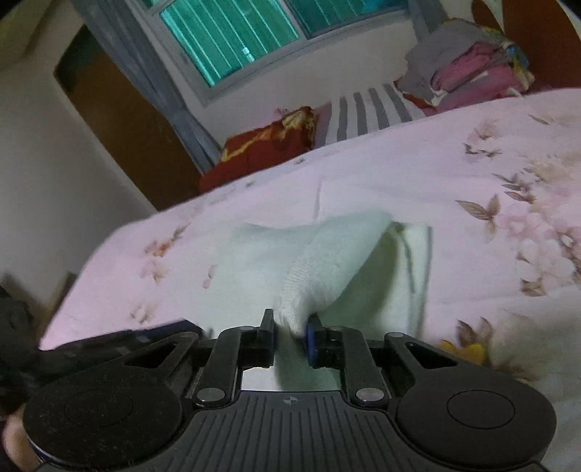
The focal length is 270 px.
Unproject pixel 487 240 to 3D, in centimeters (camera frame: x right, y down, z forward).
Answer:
(17.4, -1.0, 19.4)

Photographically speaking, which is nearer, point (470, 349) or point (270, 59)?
point (470, 349)

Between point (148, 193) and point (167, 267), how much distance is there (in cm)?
240.1

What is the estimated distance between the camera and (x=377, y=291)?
17.7 cm

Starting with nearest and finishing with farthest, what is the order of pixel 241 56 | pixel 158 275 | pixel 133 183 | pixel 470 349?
pixel 470 349 → pixel 158 275 → pixel 241 56 → pixel 133 183

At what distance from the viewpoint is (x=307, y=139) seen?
1.142 metres

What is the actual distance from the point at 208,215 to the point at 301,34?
1570mm

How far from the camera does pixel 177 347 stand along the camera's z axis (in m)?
0.079

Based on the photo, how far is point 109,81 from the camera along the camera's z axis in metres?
1.541

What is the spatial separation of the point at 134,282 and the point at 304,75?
163.0 cm

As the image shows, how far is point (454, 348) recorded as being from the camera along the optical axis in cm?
15.7

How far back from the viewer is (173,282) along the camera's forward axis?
0.390 meters

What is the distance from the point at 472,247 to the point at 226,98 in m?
1.949

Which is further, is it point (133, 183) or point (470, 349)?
point (133, 183)

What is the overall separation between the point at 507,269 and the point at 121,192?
2921 millimetres

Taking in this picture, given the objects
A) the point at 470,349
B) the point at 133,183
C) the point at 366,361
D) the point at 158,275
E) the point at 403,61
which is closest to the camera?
the point at 366,361

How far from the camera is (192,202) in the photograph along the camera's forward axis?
1.968ft

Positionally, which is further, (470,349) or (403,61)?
(403,61)

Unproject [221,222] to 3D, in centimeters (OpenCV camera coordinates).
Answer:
(-11.6, -4.8, 44.0)

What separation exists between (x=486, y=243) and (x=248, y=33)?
1929 mm

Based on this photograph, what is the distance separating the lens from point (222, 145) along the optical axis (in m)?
1.947

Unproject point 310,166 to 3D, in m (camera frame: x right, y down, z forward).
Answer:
(0.031, -0.137, 0.420)

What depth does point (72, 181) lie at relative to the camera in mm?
1823
